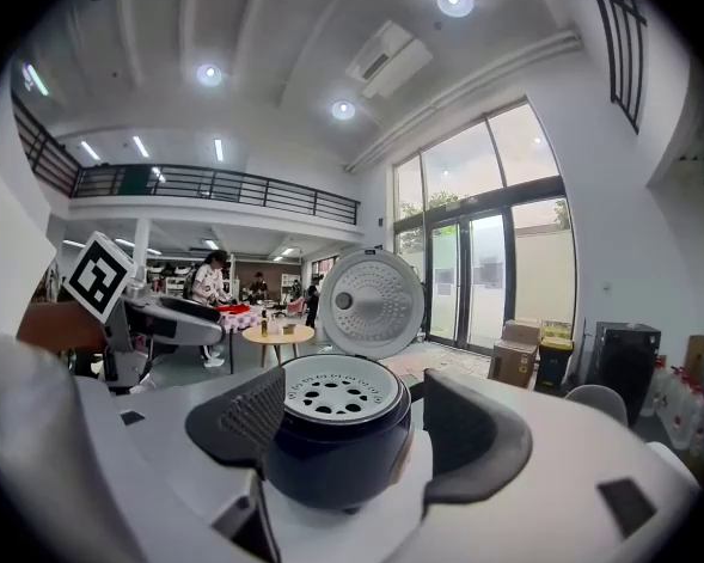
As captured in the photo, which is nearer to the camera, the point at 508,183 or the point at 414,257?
the point at 508,183

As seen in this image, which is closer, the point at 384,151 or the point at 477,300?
the point at 477,300

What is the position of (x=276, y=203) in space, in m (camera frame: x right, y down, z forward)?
(-2.001, -2.077, 4.413)

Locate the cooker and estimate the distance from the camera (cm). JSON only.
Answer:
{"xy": [334, 451], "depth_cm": 18.0}

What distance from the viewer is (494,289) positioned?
8.607 ft

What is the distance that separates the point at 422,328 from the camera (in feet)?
12.16

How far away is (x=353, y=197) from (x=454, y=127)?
3.51 m

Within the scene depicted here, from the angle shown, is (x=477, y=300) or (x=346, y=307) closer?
(x=346, y=307)

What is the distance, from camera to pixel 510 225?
2.38 m

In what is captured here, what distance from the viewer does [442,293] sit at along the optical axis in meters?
3.50

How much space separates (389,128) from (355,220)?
2.84 metres

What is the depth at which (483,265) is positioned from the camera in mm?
2806

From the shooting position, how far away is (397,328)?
0.41m

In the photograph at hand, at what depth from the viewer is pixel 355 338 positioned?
1.500ft

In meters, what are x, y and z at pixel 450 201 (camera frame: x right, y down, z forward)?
(2.060, -1.691, 3.377)

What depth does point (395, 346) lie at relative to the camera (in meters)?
0.40

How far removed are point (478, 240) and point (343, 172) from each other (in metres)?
4.61

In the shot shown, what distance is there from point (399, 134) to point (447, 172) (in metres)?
1.61
